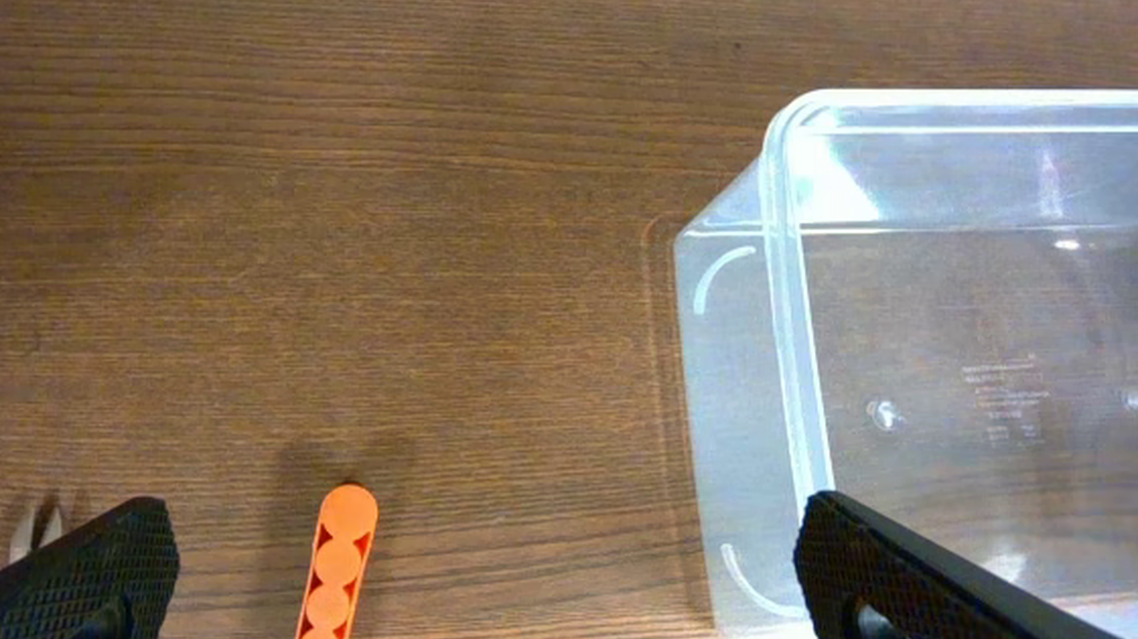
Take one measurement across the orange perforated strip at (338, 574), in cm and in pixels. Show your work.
Physical size ~ 1.7 cm
Endpoints: (311, 569), (361, 579)
Apparent size = sqrt((361 - 311)**2 + (579 - 569)**2) = 51 px
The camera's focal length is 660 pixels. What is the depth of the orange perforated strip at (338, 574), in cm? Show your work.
Distance from the camera = focal length * physical size / apparent size = 660 * 1.7 / 51 = 22.0 cm
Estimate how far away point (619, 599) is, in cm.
24.6
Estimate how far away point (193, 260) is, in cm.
25.4
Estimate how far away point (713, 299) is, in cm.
25.4
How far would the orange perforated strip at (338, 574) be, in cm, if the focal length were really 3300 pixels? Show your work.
Distance from the camera = focal length * physical size / apparent size = 3300 * 1.7 / 51 = 110.0 cm
